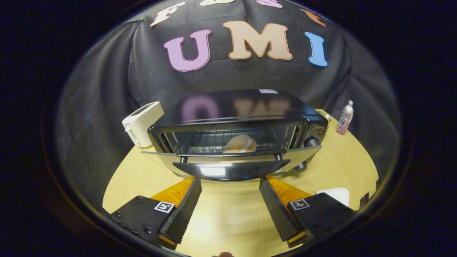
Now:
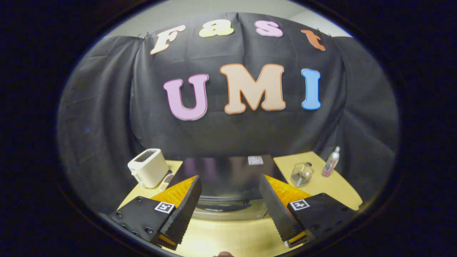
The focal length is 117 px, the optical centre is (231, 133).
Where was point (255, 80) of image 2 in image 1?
[260, 33]
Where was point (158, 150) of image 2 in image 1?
[157, 102]
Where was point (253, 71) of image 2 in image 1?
[257, 26]
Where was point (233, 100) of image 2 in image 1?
[237, 48]
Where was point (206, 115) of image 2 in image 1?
[209, 63]
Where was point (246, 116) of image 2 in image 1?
[252, 64]
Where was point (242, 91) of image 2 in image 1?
[247, 40]
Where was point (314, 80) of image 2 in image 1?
[318, 42]
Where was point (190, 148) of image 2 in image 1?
hidden
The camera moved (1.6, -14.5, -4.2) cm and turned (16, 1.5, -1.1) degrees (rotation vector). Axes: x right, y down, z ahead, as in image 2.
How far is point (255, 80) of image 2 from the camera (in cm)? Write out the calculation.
Match in image 1: (260, 33)
Lens distortion: too large to triangulate
Depth ≈ 54.9 cm
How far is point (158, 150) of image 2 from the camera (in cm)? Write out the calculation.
Match in image 1: (157, 102)
Lens distortion: too large to triangulate
Depth ≈ 51.9 cm
